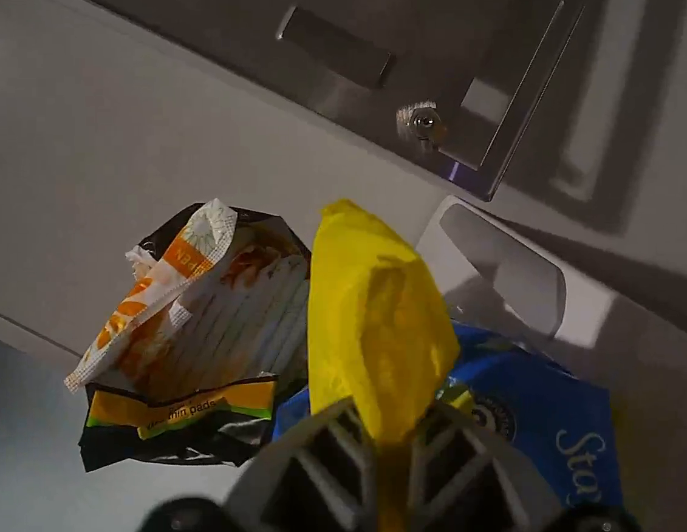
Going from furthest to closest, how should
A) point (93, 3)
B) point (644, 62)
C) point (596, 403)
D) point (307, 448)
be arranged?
point (644, 62) > point (93, 3) > point (596, 403) > point (307, 448)

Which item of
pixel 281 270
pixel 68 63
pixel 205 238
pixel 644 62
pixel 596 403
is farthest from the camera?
pixel 68 63

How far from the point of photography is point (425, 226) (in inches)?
31.61

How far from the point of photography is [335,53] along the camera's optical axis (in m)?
0.445

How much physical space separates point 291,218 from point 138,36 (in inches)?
15.24

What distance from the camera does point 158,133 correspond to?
805mm

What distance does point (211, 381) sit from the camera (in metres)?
0.330

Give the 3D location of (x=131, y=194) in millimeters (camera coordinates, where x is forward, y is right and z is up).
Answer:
(820, -294, 98)

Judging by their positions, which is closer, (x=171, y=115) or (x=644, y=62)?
(x=644, y=62)

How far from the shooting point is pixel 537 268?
31.3cm

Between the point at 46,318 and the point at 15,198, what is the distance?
6.99 inches

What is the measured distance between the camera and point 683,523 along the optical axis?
0.500 ft

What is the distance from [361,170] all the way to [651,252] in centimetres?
39.7

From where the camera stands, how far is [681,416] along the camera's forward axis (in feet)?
0.556

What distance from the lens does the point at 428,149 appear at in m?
0.452

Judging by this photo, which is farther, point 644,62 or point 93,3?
point 644,62

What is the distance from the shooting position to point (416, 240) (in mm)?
809

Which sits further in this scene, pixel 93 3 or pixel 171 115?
pixel 171 115

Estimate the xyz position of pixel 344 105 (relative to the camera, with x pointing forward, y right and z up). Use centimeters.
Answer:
(44.8, 0.0, 12.3)

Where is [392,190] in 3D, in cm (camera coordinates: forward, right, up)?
(80.0, 6.6, 10.1)

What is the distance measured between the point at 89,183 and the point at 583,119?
0.652 meters

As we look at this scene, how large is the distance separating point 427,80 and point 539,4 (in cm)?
13.8

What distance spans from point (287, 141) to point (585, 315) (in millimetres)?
611
